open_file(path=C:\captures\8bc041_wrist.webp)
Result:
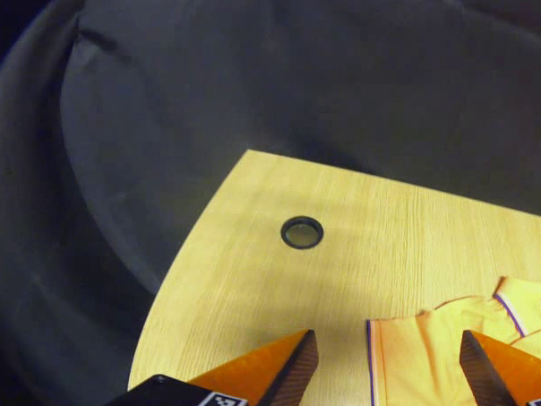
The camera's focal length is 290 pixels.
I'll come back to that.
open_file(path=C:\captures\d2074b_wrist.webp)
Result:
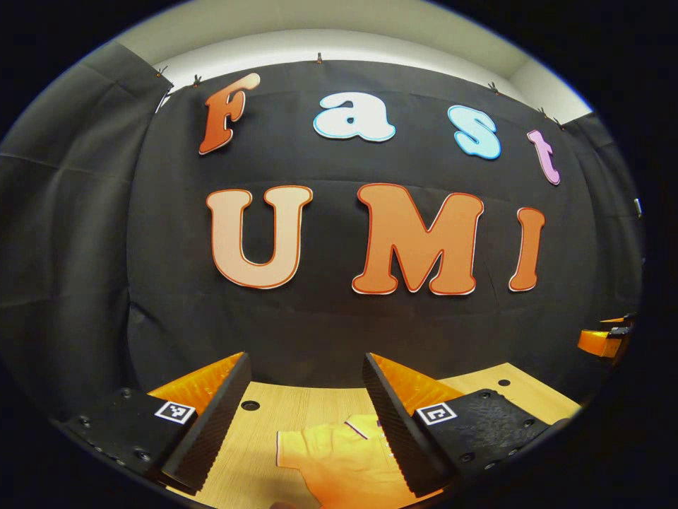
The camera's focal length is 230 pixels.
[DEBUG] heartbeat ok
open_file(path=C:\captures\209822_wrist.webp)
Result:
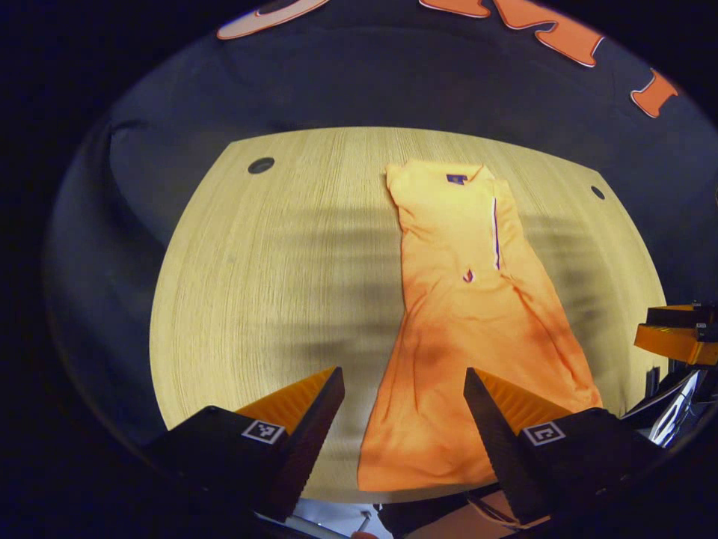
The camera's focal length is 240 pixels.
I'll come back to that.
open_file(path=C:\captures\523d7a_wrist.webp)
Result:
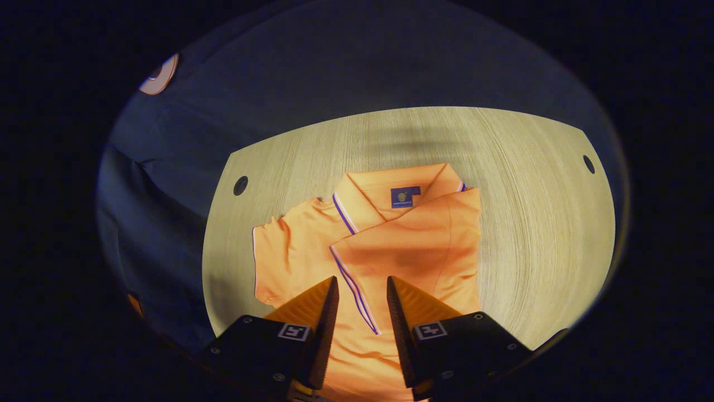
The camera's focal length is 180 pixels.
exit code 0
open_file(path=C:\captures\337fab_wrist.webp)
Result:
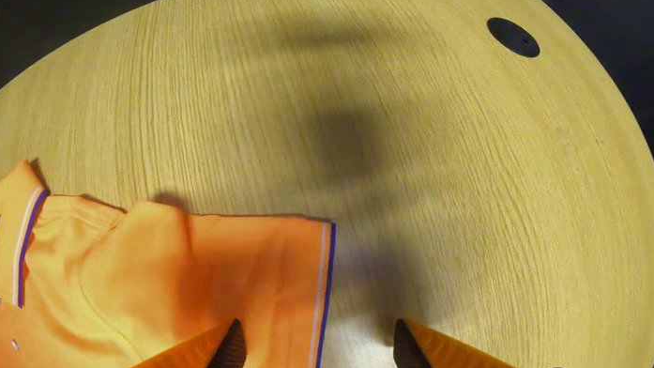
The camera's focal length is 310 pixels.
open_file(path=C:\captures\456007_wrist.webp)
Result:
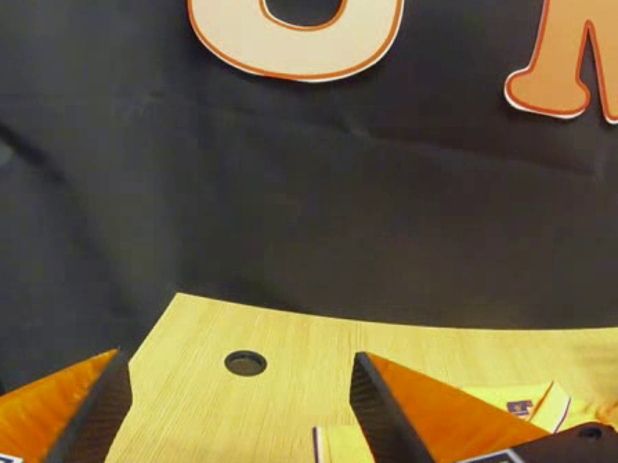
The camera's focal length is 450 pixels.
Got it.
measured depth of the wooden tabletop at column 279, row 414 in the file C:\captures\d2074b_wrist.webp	47.5 cm
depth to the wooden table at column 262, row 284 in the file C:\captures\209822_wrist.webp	30.2 cm
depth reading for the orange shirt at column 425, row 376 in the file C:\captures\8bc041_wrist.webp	21.7 cm
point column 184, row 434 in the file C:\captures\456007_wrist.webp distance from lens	44.0 cm
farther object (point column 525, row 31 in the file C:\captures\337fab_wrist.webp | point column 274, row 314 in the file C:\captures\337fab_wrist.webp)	point column 525, row 31 in the file C:\captures\337fab_wrist.webp
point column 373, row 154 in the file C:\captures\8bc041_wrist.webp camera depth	41.7 cm
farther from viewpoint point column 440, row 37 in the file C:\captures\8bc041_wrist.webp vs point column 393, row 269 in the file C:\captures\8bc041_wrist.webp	point column 393, row 269 in the file C:\captures\8bc041_wrist.webp
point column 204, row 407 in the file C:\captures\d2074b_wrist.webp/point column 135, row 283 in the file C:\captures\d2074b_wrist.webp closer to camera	point column 204, row 407 in the file C:\captures\d2074b_wrist.webp
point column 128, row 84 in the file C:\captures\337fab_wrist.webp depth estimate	16.6 cm
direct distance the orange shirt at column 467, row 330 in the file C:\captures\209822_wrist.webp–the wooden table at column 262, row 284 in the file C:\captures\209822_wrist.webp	26.8 cm
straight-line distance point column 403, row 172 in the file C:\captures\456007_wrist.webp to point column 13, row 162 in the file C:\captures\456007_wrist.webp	54.2 cm
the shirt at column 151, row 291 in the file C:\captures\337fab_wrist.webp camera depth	13.0 cm
